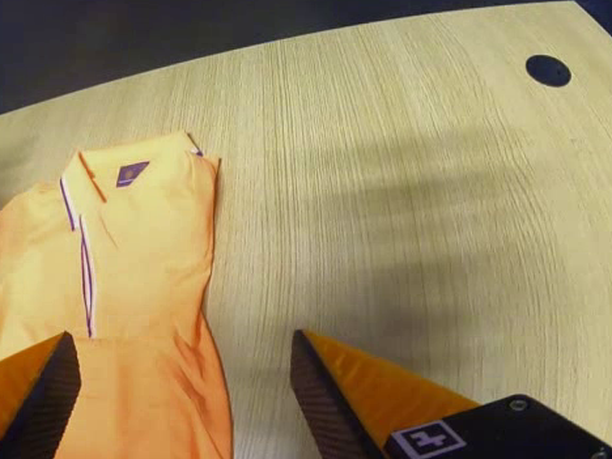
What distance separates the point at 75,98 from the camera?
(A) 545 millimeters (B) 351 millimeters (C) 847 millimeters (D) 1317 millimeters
A
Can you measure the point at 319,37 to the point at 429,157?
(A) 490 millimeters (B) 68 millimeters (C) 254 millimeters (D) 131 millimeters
C
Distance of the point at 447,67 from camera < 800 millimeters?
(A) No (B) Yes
B
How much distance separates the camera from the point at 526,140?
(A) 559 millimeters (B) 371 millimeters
B
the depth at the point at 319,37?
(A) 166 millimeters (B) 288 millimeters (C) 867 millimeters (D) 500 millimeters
D
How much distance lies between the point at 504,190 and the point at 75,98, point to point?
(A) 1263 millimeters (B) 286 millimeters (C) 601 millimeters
C
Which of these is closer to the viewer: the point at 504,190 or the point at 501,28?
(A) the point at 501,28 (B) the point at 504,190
B
